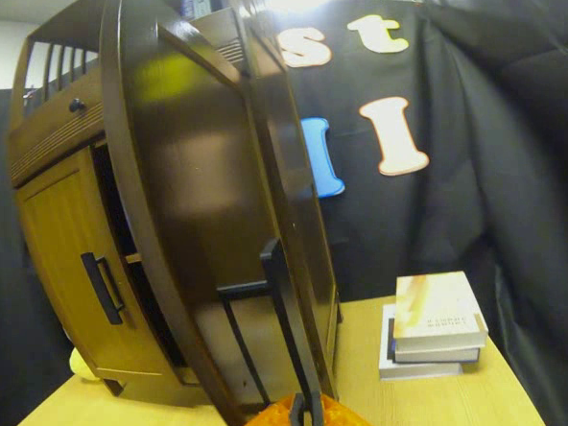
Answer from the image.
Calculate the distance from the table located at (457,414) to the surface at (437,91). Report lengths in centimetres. 106.8 centimeters.
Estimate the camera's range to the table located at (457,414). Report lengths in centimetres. 33.6 centimeters.
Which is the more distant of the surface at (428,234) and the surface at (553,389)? The surface at (428,234).
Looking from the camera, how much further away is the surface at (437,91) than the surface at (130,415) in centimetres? 42.9 centimeters.
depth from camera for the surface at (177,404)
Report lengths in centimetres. 52.1 centimeters.
